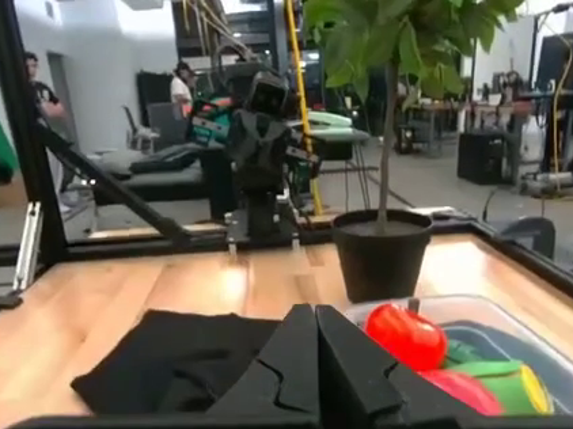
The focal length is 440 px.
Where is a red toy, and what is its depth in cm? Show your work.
Location: (399, 330)
Edge pixels: (369, 314), (443, 358)
Apparent size = √((443 - 369)² + (358 - 314)²) = 86 px
True size ≈ 5.4 cm
Distance = focal length · true size / apparent size = 440 · 5.4 / 86 = 27.6 cm
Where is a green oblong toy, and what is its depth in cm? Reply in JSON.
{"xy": [508, 378], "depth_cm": 26.3}
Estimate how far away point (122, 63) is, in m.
4.47
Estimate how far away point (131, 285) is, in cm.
63.9
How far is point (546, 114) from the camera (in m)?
4.01
